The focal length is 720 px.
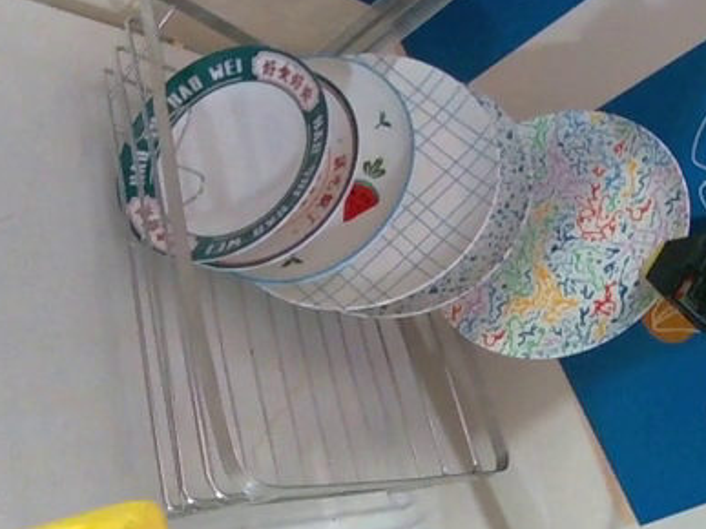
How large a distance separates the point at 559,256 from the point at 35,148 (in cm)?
41.5

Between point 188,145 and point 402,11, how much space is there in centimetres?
39.3

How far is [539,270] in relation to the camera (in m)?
0.599

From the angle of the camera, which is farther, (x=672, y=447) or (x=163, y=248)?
(x=672, y=447)

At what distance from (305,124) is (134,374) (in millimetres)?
216

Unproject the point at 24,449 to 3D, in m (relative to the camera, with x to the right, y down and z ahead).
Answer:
(-0.191, 0.109, 0.441)

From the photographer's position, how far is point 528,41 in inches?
31.20

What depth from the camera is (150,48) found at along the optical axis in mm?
541

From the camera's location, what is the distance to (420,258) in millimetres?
586

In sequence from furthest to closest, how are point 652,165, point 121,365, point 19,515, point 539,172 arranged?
1. point 539,172
2. point 652,165
3. point 121,365
4. point 19,515

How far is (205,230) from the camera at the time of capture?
1.783 ft

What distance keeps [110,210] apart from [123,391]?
0.493 feet

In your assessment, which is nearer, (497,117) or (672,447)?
(497,117)

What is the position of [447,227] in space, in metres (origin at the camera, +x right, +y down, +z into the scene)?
(0.079, -0.031, 0.591)

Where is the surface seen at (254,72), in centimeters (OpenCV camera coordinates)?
(-7.6, -15.1, 57.4)

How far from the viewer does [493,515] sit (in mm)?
794

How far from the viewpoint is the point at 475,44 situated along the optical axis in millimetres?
829

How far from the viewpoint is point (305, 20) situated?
842mm

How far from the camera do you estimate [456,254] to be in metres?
0.577

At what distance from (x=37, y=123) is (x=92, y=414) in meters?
0.232

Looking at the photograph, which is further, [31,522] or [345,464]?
[345,464]

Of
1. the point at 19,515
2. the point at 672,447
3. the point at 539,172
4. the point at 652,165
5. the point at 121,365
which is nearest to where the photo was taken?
the point at 19,515

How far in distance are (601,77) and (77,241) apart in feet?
1.769
